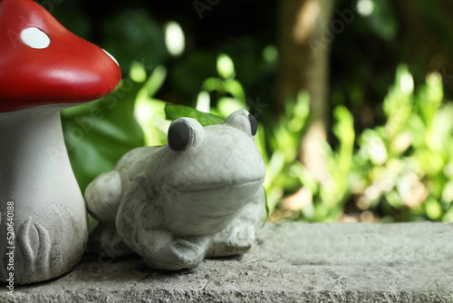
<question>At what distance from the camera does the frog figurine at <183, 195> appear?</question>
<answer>The frog figurine at <183, 195> has a depth from the camera of 62.2 cm.</answer>
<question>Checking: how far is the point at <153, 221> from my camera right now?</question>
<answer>The camera sees the point at <153, 221> at a depth of 65.4 cm.</answer>
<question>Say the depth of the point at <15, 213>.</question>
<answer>Seen from the camera, the point at <15, 213> lies at a depth of 64.6 cm.</answer>
